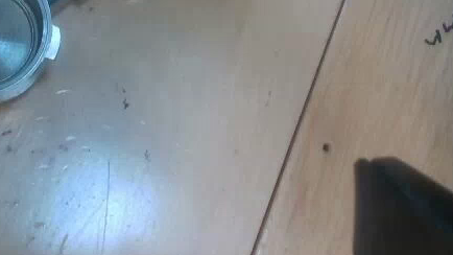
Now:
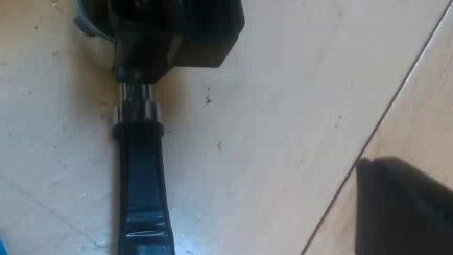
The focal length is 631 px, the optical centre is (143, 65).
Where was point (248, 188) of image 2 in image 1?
[185, 195]
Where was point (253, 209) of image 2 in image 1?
[193, 217]
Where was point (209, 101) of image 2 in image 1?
[127, 106]
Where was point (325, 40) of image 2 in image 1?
[241, 8]
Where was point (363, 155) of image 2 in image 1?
[299, 130]
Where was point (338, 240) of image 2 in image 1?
[287, 231]
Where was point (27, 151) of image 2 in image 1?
out of view
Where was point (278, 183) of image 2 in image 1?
[215, 182]
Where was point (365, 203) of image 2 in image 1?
on the gripper
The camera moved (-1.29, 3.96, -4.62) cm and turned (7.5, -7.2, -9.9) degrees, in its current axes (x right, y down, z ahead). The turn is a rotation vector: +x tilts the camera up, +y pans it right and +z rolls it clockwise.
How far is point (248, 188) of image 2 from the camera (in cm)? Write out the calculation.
In image 1: (185, 195)
Lens distortion: small
With the camera's turn undone = (185, 195) rotated by (-7.5, 7.2, 9.9) degrees = (237, 299)
Shift in y = 299 - 188 = 111 px
Pixels from centre = 299 - 65 = 234 px
Depth = (focal length · move down - pixels from centre · move ahead) / shift = (631 · 3.96 - 234 · (-4.62)) / 111 = (2498.76 - (-1081.08)) / 111 = 3579.84 / 111 = 32.3 cm
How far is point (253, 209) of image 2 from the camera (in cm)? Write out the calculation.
In image 1: (193, 217)
Lens distortion: small
With the camera's turn undone = (193, 217) rotated by (-7.5, 7.2, 9.9) degrees = (241, 325)
Shift in y = 325 - 209 = 116 px
Pixels from centre = 325 - 65 = 260 px
Depth = (focal length · move down - pixels from centre · move ahead) / shift = (631 · 3.96 - 260 · (-4.62)) / 116 = (2498.76 - (-1201.2)) / 116 = 3699.96 / 116 = 31.9 cm
